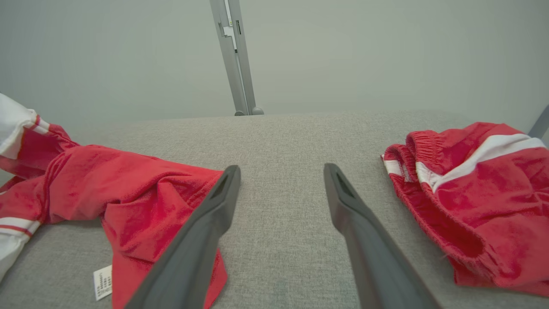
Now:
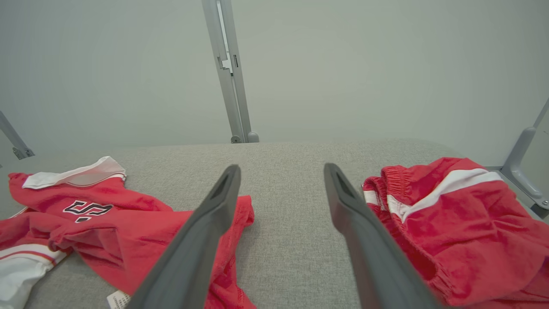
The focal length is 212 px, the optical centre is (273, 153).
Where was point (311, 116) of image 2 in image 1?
[320, 88]
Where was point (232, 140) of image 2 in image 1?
[236, 115]
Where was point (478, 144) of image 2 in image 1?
[497, 120]
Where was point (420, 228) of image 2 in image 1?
[453, 201]
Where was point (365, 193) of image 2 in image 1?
[386, 163]
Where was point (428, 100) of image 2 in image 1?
[447, 70]
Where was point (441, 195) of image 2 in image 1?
[477, 163]
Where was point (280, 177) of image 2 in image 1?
[289, 148]
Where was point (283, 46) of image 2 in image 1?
[290, 9]
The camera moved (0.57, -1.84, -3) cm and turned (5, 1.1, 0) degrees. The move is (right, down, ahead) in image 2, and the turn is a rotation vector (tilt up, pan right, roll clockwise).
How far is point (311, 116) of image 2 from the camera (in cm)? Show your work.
Match in image 1: (320, 88)
Lens distortion: small
Without the rotation = (320, 88) rotated by (-5, -1.1, 0) degrees = (315, 108)
Disparity in y = 108 - 116 = -8 px, too small to triangulate
Depth ~ 71.3 cm
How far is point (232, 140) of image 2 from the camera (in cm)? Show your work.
Match in image 1: (236, 115)
Lens distortion: small
Without the rotation = (236, 115) rotated by (-5, -1.1, 0) degrees = (232, 134)
Disparity in y = 134 - 140 = -6 px, too small to triangulate
Depth ~ 78.2 cm
